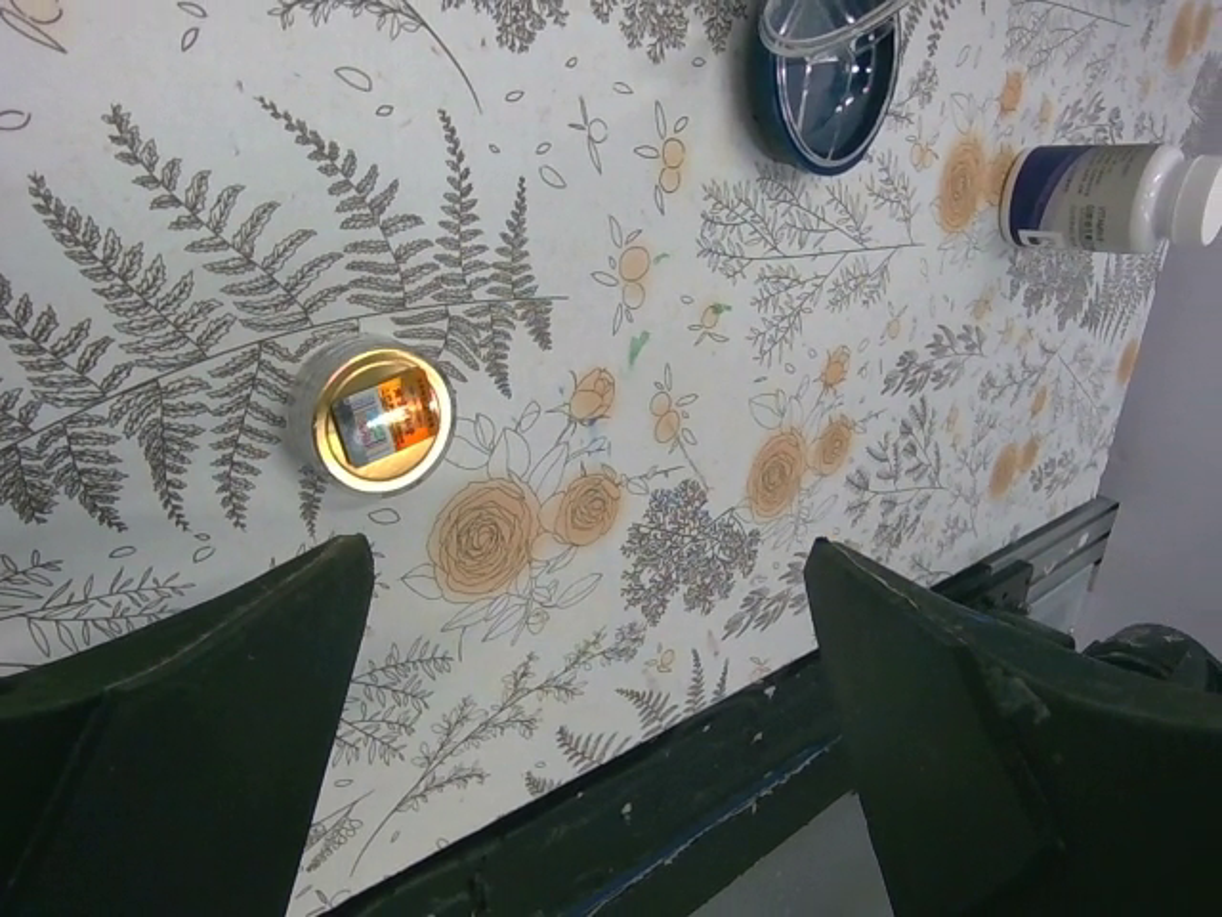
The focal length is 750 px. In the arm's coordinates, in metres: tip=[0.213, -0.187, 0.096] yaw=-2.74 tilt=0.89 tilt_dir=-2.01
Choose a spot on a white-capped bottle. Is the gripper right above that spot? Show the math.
White-capped bottle: at (1096, 199)
Where the gripper would land: (423, 474)
Offset right in the picture ≈ 0.337 m
Offset up in the picture ≈ 0.072 m
Picture right, in the arm's axes = (cos(yaw), sin(yaw)) = (cos(-2.74), sin(-2.74)) = (-0.920, -0.391)
Picture up, in the arm's axes = (-sin(yaw), cos(yaw)) = (0.391, -0.920)
Move = offset right × picture right + offset up × picture up = 0.337 × (-0.920, -0.391) + 0.072 × (0.391, -0.920) = (-0.282, -0.198) m
New position = tip + move = (0.213, -0.187) + (-0.282, -0.198) = (-0.069, -0.385) m
Length of the move = √((-0.282)² + (-0.198)²) = 0.345 m
Lined up (within 0.02 m)? 0.345 ≥ 0.02, so no
